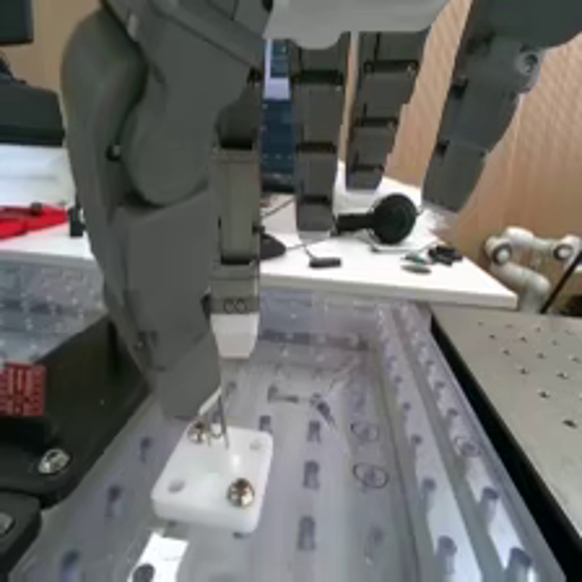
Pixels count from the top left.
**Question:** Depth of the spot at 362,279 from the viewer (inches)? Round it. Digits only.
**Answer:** 26

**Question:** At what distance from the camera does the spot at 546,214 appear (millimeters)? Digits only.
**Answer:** 2482

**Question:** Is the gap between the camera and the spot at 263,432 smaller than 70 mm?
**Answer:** no

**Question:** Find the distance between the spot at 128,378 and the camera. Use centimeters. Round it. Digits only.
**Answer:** 19

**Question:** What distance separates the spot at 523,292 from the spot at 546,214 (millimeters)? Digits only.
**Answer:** 497

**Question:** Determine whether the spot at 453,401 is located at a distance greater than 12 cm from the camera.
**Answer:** yes

